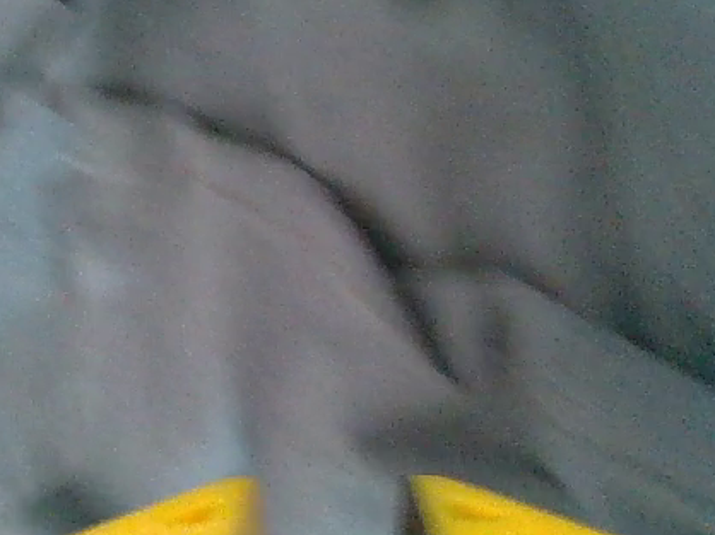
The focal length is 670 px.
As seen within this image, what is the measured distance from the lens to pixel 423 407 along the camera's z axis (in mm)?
181

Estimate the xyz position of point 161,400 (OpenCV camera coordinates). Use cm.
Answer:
(-6.8, 4.6, 22.9)

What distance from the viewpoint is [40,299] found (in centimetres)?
24.9

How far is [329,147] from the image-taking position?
0.580 feet

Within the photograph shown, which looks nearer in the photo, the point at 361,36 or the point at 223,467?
the point at 361,36

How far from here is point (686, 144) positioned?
0.14 m

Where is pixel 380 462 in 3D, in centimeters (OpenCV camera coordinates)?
(0.6, 5.5, 19.1)

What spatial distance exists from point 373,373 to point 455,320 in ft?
0.10

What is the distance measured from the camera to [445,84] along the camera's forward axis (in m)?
0.16

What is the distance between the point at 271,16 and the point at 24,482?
0.23 meters

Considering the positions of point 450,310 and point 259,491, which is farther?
point 259,491

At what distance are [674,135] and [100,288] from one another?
184 millimetres

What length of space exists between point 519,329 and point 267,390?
0.08 m

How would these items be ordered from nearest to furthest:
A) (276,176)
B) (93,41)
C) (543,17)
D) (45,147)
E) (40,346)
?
(543,17), (276,176), (93,41), (45,147), (40,346)

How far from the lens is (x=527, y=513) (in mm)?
79

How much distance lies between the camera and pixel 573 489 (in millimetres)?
166

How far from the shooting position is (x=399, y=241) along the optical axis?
6.83 inches

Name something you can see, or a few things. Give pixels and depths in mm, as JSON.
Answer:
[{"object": "cloth", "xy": [293, 188], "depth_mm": 185}]
